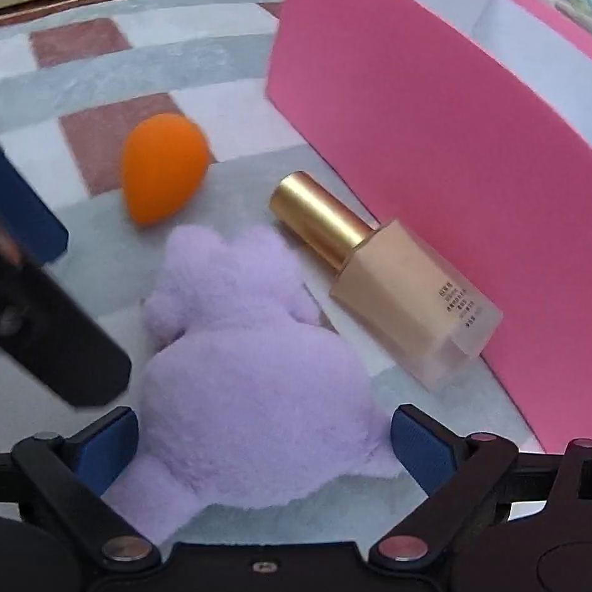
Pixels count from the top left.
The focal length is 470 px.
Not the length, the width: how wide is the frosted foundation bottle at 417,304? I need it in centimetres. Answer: Somewhere near 4.2 cm.
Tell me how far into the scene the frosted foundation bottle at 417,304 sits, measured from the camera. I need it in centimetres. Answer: Estimated at 17.6 cm.
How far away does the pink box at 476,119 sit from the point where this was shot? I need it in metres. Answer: Close to 0.158 m.
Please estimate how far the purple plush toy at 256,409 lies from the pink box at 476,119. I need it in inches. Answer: Looks like 5.3 in.
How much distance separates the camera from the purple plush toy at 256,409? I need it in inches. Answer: Approximately 5.2 in.
